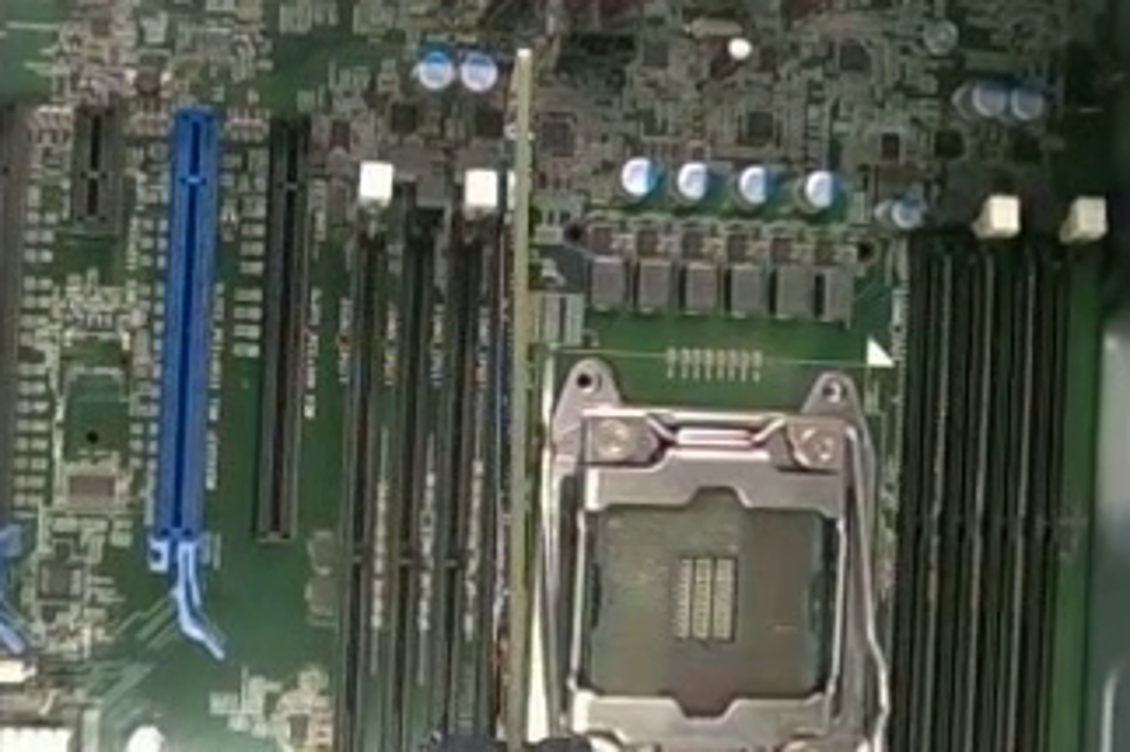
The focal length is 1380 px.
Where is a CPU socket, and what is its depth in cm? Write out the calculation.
Pixel: (704, 592)
Edges: (540, 586), (872, 596)
Apparent span = √((872 - 540)² + (596 - 586)²) = 332 px
Real span ≈ 7.6 cm
Depth = focal length × real span / apparent span = 1380 × 7.6 / 332 = 31.6 cm
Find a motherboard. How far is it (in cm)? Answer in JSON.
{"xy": [222, 365], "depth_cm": 30.0}
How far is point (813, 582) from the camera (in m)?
0.310
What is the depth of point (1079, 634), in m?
0.318
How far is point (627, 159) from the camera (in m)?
0.309
